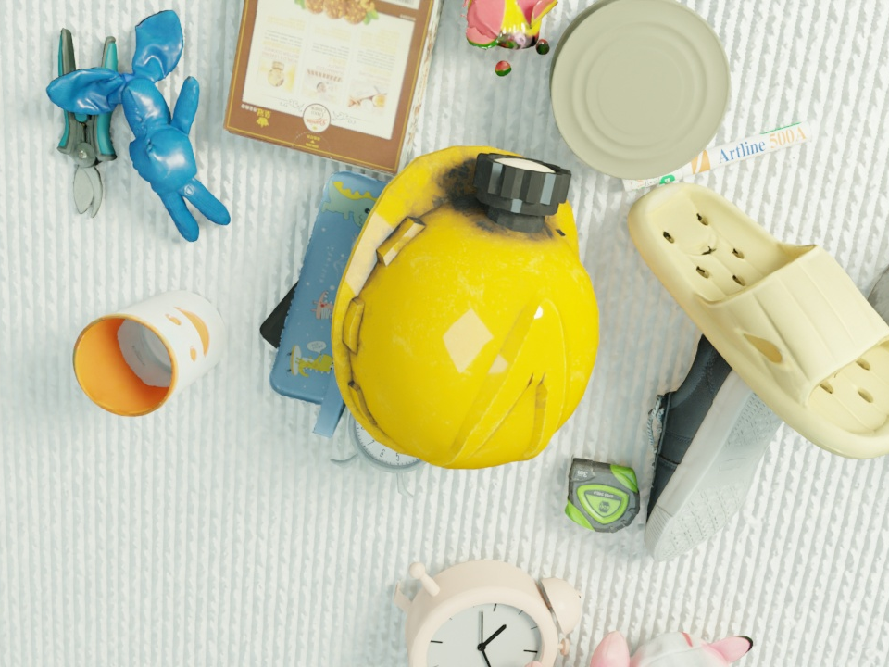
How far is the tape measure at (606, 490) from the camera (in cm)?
73.4
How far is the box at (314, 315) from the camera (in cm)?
68.4
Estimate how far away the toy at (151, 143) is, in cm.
67.3
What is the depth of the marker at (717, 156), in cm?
66.4
